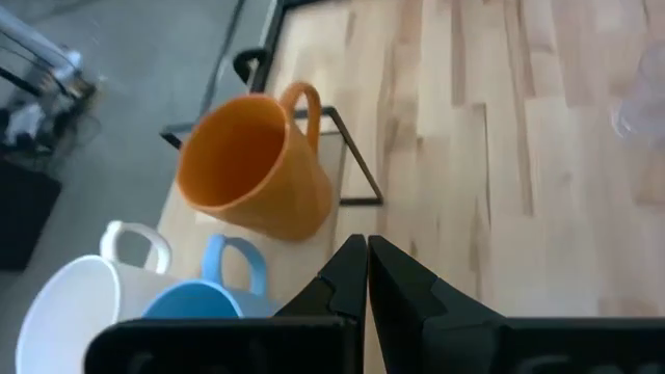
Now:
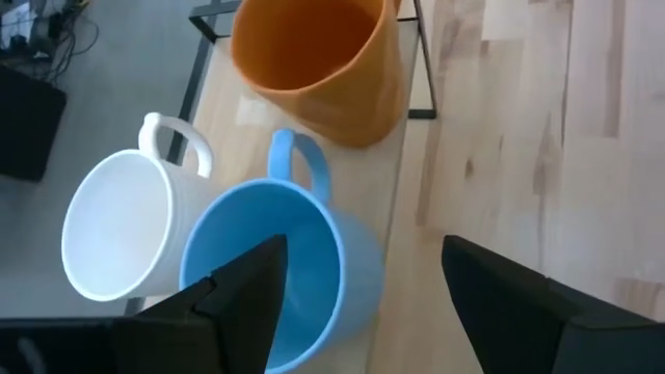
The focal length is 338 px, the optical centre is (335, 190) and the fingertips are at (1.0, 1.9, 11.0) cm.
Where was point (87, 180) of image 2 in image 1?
[50, 284]
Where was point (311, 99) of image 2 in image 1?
[235, 212]
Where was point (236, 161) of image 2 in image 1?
[194, 255]
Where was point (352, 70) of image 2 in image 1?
[264, 190]
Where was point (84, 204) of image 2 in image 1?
[45, 308]
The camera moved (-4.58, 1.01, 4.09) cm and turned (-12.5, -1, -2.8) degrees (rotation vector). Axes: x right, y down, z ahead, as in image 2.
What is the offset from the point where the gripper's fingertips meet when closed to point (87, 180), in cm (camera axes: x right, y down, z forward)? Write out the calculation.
Match in image 1: (50, 284)
Lens distortion: small, but the point shifts too little to triangulate reliably
Estimated depth ~ 20.3 cm
Right of the camera ~ -15.1 cm
Down from the camera ~ -0.6 cm
Offset = (right, down, depth) - fingertips = (-15.1, -0.6, 20.3) - (1.0, 1.9, 11.0) = (-16.1, -2.5, 9.3) cm
Between the fingers? no
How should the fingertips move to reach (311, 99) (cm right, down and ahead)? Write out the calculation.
Match in image 1: (235, 212)
Lens distortion: small
Without the rotation = (235, 212) rotated by (12.5, 1, 2.8) degrees = (241, 133)
Parallax in x = 241 - 311 = -70 px
Pixels from centre = 241 - 335 = -94 px
Depth = (focal length * move right - pixels from centre * move ahead) / parallax = (338 * (-4.58) - (-94) * 4.09) / (-70) = (-1548.04 - (-384.46)) / (-70) = -1163.58 / (-70) = 16.6 cm
Right of the camera = (x - centre x) * depth / focal length = (311 - 335) * 16.6 / 338 = -1.2 cm
Down from the camera = (y - centre y) * depth / focal length = (99 - 190) * 16.6 / 338 = -4.5 cm
Offset = (right, down, depth) - fingertips = (-1.2, -4.5, 16.6) - (1.0, 1.9, 11.0) = (-2.2, -6.4, 5.6) cm
Between the fingers? no
